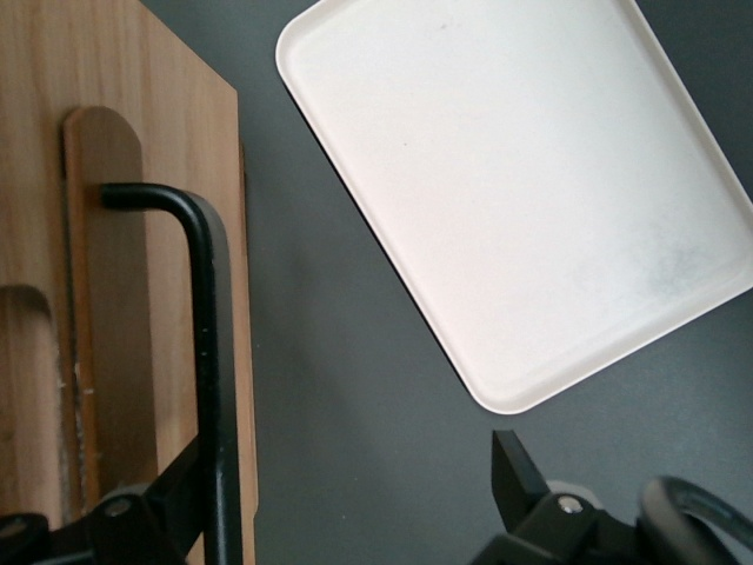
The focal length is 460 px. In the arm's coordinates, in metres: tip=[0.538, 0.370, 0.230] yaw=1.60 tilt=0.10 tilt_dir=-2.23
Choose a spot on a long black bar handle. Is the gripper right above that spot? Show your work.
Long black bar handle: pixel (211, 353)
Where the gripper would land: (393, 324)
Offset right in the picture ≈ -0.033 m
Offset up in the picture ≈ 0.037 m, after correcting for the viewing angle (in raw pixels, the point is below the landing spot)
Picture right, in the arm's axes = (cos(yaw), sin(yaw)) = (cos(1.60), sin(1.60)) = (-0.029, 1.000)
Picture up, in the arm's axes = (-sin(yaw), cos(yaw)) = (-1.000, -0.029)
Move = offset right · picture right + offset up · picture up = -0.033 · (-0.029, 1.000) + 0.037 · (-1.000, -0.029) = (-0.036, -0.034) m
New position = tip + move = (0.538, 0.370) + (-0.036, -0.034) = (0.502, 0.336) m
Length of the move = √((-0.036)² + (-0.034)²) = 0.050 m
Lined up (within 0.02 m)? 0.050 ≥ 0.02, so no
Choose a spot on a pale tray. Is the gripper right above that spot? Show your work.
Pale tray: pixel (517, 177)
Where the gripper would land: (393, 324)
Offset right in the picture ≈ 0.106 m
Offset up in the picture ≈ 0.124 m
Picture right, in the arm's axes = (cos(yaw), sin(yaw)) = (cos(1.60), sin(1.60)) = (-0.029, 1.000)
Picture up, in the arm's axes = (-sin(yaw), cos(yaw)) = (-1.000, -0.029)
Move = offset right · picture right + offset up · picture up = 0.106 · (-0.029, 1.000) + 0.124 · (-1.000, -0.029) = (-0.127, 0.102) m
New position = tip + move = (0.538, 0.370) + (-0.127, 0.102) = (0.411, 0.472) m
Length of the move = √((-0.127)² + 0.102²) = 0.163 m
Lined up (within 0.02 m)? 0.163 ≥ 0.02, so no
